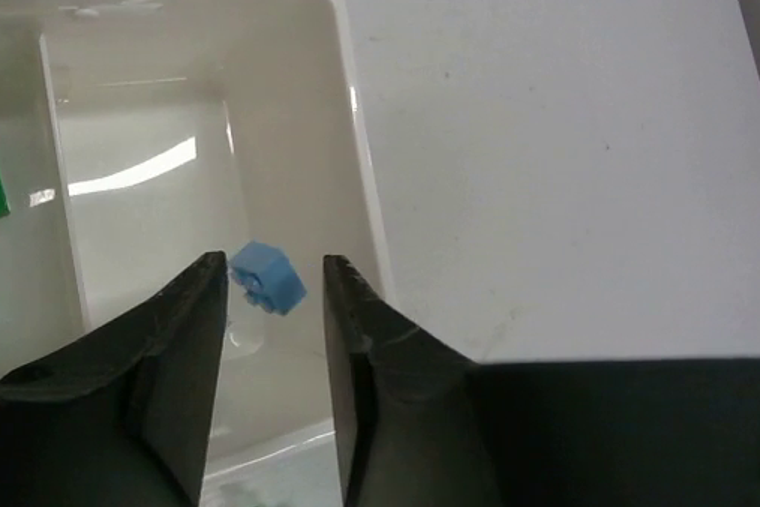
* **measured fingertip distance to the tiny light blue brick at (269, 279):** 1.0cm
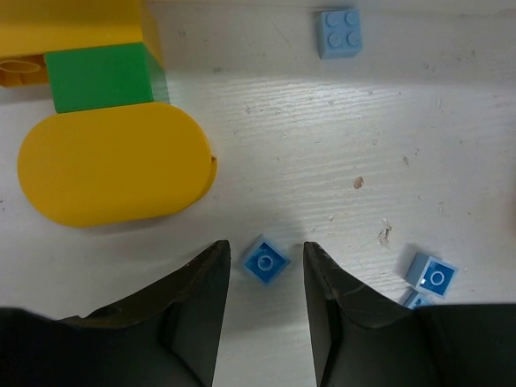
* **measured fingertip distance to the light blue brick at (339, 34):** 9.4cm
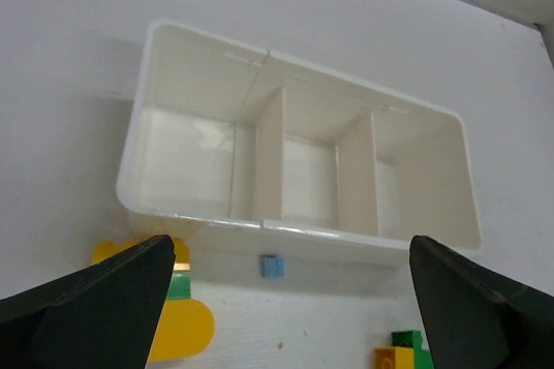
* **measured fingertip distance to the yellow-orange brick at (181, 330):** 16.4cm
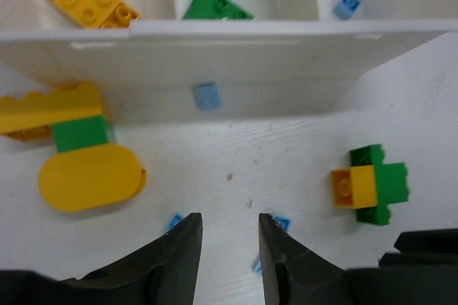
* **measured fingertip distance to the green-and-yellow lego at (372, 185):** 13.0cm
